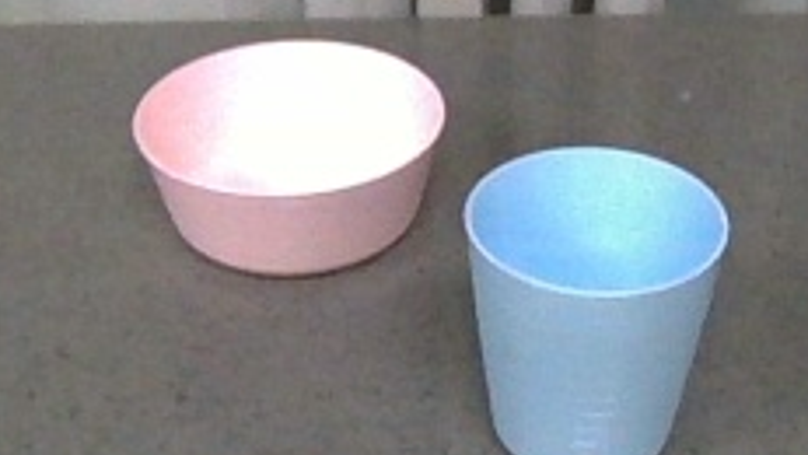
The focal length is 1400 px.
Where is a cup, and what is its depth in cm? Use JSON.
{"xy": [596, 246], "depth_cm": 44.7}
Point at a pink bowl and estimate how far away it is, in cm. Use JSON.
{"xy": [285, 148], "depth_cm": 59.4}
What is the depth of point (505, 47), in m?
0.688
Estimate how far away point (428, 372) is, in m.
0.476
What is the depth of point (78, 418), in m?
0.459
